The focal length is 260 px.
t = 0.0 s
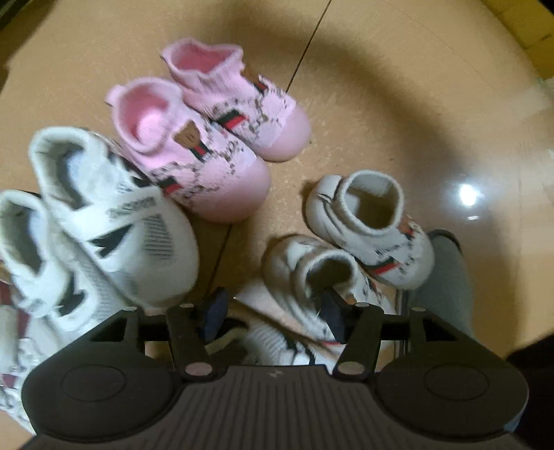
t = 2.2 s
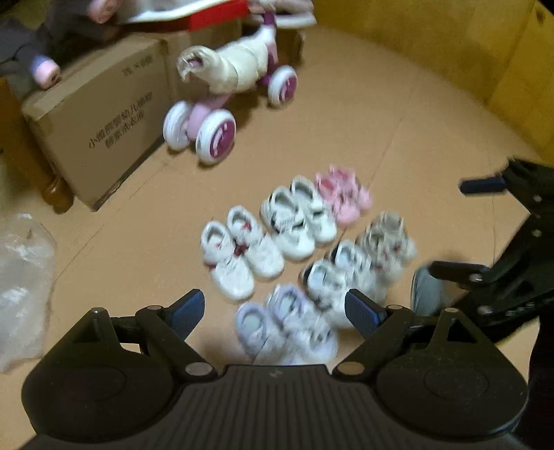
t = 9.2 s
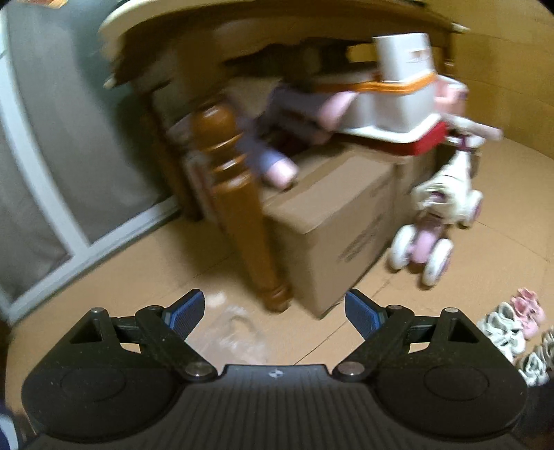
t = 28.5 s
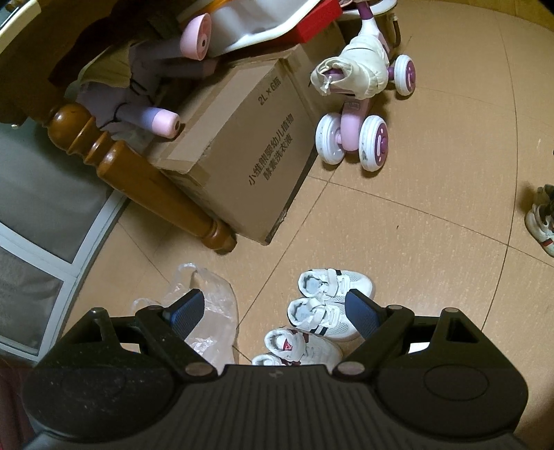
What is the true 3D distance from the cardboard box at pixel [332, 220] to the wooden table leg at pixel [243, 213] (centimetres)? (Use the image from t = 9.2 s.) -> That's roughly 17.6 cm.
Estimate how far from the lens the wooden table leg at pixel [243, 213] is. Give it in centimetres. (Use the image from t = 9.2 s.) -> That's 48.8 cm.
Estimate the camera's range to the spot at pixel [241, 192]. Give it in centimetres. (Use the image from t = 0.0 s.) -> 18.8 cm, roughly.
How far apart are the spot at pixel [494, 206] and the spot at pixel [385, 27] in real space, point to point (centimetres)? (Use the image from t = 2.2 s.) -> ~153.1 cm
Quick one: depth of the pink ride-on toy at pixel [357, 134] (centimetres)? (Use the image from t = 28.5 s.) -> 56.0 cm.
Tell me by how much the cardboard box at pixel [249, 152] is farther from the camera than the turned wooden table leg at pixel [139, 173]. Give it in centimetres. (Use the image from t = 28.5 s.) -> by 8.3 cm
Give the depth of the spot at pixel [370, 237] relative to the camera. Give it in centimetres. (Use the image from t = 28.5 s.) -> The camera is 54.9 cm from the spot at pixel [370, 237].
